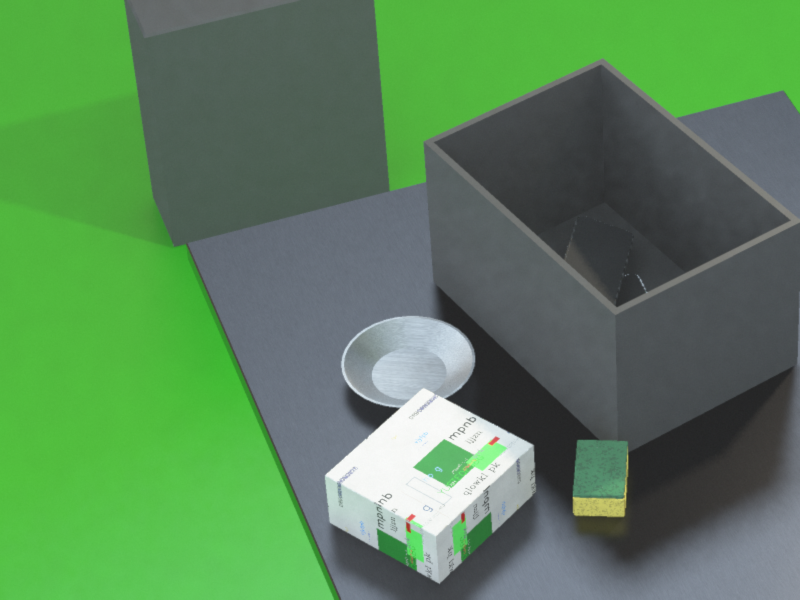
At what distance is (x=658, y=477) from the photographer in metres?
3.614

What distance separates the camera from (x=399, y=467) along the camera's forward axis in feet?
11.625

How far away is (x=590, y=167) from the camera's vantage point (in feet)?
12.868

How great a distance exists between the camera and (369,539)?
140.01 inches

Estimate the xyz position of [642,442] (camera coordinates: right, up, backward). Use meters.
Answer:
(0.278, -0.163, -3.652)

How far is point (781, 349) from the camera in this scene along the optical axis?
12.158 feet

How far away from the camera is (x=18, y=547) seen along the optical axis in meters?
4.918

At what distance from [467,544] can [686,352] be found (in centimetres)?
33.6

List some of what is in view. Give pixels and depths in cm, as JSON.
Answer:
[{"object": "sponge", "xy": [600, 478], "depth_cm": 356.9}, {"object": "phone", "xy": [599, 254], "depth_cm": 382.7}]

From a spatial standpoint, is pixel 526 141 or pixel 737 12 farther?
pixel 737 12

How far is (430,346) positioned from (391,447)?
0.828ft

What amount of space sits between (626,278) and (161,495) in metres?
1.343

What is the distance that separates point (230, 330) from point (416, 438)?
14.47 inches

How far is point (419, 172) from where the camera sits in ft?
18.156

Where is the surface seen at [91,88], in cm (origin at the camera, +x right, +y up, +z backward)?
(-55.8, 38.2, -576.8)

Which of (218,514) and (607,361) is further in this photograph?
(218,514)

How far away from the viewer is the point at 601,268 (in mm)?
3810

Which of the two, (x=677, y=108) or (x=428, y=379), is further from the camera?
(x=677, y=108)
